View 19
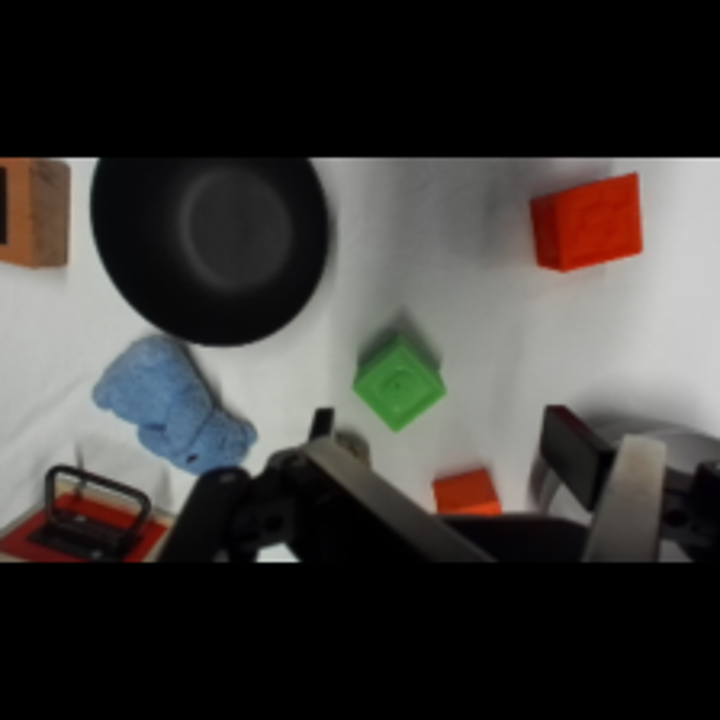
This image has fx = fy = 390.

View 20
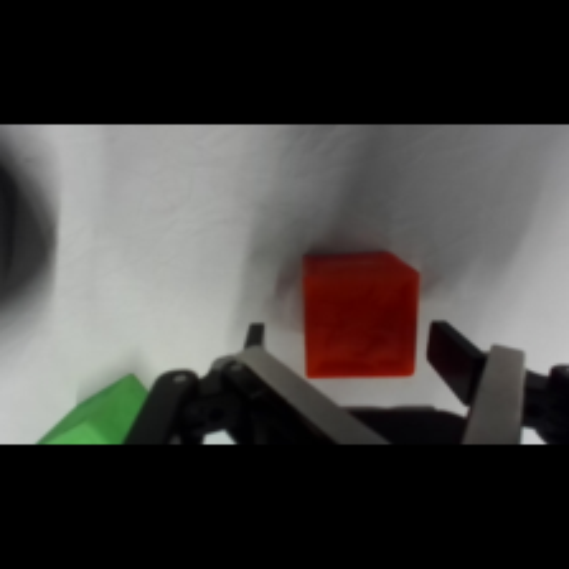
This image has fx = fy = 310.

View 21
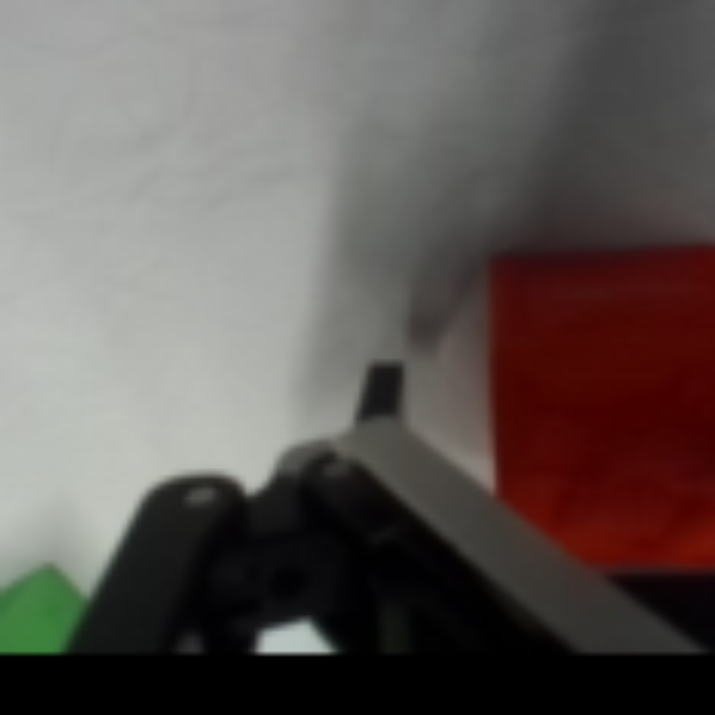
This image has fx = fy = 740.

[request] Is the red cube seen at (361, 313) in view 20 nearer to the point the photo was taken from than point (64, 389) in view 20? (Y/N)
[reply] Y
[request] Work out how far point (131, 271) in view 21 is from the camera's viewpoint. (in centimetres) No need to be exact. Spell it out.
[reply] eighteen centimetres
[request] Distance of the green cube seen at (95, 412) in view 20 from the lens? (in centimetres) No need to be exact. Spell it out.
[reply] eighteen centimetres
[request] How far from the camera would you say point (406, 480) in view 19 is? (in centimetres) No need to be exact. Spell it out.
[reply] thirty-nine centimetres
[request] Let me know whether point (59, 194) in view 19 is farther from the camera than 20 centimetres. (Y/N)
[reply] Y
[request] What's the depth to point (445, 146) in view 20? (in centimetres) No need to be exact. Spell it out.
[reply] seventeen centimetres
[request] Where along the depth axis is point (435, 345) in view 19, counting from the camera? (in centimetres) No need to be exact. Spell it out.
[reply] thirty-five centimetres
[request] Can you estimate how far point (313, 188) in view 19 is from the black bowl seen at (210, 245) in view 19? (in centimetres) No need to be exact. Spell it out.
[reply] twelve centimetres
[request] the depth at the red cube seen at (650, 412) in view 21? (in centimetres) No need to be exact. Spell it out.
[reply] twelve centimetres
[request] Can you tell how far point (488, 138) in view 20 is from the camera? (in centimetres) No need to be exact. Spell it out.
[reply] seventeen centimetres
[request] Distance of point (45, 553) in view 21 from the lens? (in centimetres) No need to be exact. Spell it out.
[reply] twenty-one centimetres
